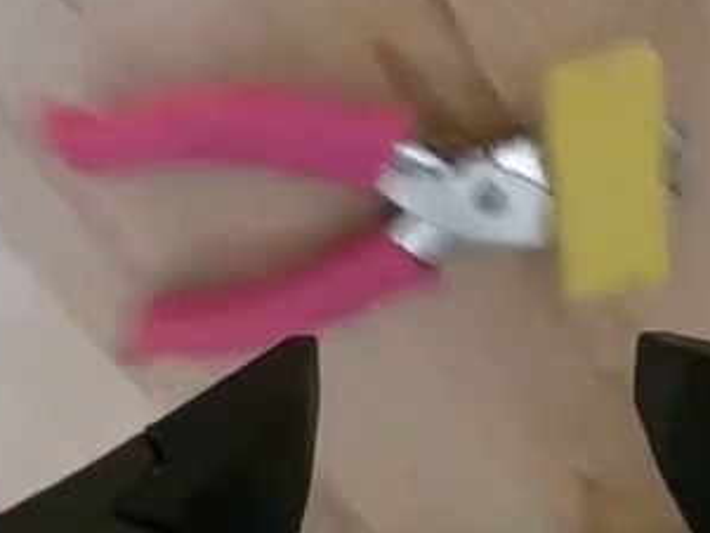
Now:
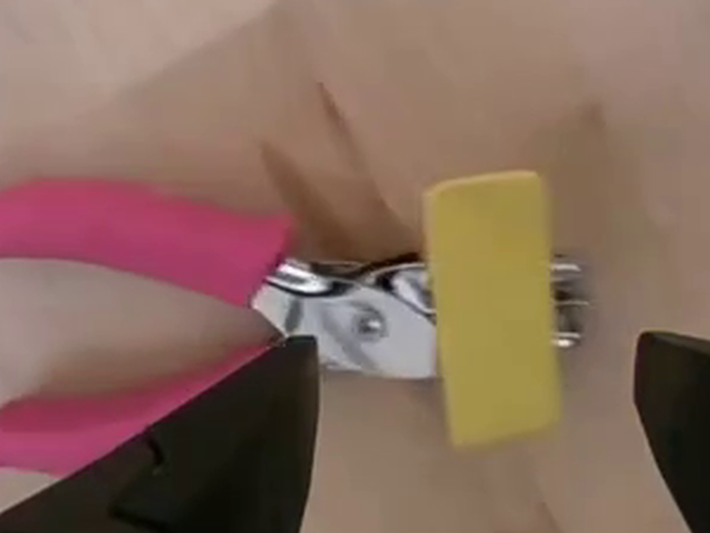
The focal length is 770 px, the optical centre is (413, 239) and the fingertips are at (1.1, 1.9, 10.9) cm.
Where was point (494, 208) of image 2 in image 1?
[611, 88]
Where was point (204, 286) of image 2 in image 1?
[330, 178]
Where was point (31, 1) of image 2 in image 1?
out of view
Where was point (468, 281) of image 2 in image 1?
[586, 157]
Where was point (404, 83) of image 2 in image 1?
out of view
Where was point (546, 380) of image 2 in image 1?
[657, 237]
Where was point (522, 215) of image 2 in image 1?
[637, 93]
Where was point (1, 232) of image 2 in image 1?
[138, 140]
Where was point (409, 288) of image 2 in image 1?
[527, 165]
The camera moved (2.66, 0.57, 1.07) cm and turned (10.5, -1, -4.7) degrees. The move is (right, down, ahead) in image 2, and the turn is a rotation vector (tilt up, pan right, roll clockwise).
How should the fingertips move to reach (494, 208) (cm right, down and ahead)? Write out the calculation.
Match in image 1: (611, 88)
Lens distortion: small
Corrected for the turn = (611, 88) rotated by (-10.5, 1, 4.7) degrees = (628, 247)
Parallax in x = 628 - 494 = 134 px
Pixels from centre = 628 - 413 = 215 px
Depth = (focal length * move right - pixels from centre * move ahead) / parallax = (770 * 2.66 - 215 * 1.07) / 134 = (2048.2 - 230.05) / 134 = 1818.15 / 134 = 13.6 cm
Right of the camera = (x - centre x) * depth / focal length = (494 - 413) * 13.6 / 770 = 1.4 cm
Down from the camera = (y - centre y) * depth / focal length = (208 - 239) * 13.6 / 770 = -0.5 cm
From the fingertips = (right, down, depth) - fingertips = (1.4, -0.5, 13.6) - (1.1, 1.9, 10.9) = (0.3, -2.4, 2.7) cm
If I closed now, would that point be between the fingertips? no
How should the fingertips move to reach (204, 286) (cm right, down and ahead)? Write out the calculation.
Match in image 1: (330, 178)
Lens distortion: small
Corrected for the turn = (330, 178) rotated by (-10.5, 1, 4.7) degrees = (343, 313)
Parallax in x = 343 - 204 = 139 px
Pixels from centre = 343 - 413 = -70 px
Depth = (focal length * move right - pixels from centre * move ahead) / parallax = (770 * 2.66 - (-70) * 1.07) / 139 = (2048.2 - (-74.9)) / 139 = 2123.1 / 139 = 15.3 cm
Right of the camera = (x - centre x) * depth / focal length = (204 - 413) * 15.3 / 770 = -4.2 cm
Down from the camera = (y - centre y) * depth / focal length = (286 - 239) * 15.3 / 770 = 0.9 cm
From the fingertips = (right, down, depth) - fingertips = (-4.2, 0.9, 15.3) - (1.1, 1.9, 10.9) = (-5.3, -1.0, 4.4) cm
If I closed now, would that point be between the fingertips? no
